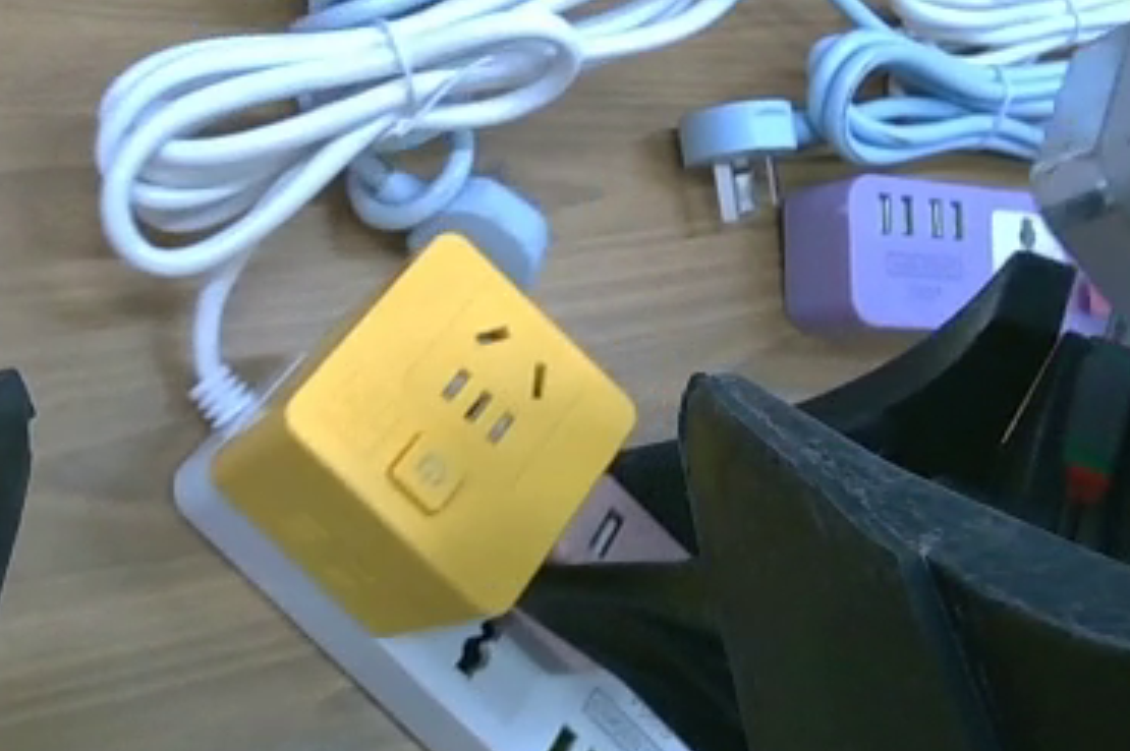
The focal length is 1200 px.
(1) If a flash went off at the camera, which object would its light reach last, the purple power strip @ (893, 254) or the yellow cube adapter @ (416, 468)?
Solution: the purple power strip
(2) Which of the white socket strip @ (532, 728) or the yellow cube adapter leaves more empty space between itself and the top of the image?
Solution: the white socket strip
(3) From the camera's view, does putting your hand on the right side of the purple power strip @ (893, 254) and pushing move the purple power strip @ (893, 254) toward the white socket strip @ (532, 728)?
Solution: yes
(4) Which way should I push the white socket strip @ (532, 728) to get it closer to the purple power strip @ (893, 254): left or right, from the camera's view?
Solution: right
(5) A horizontal line sweeps up the photo from the bottom edge. Which of the yellow cube adapter or the white socket strip @ (532, 728) does it touch first?
Solution: the white socket strip
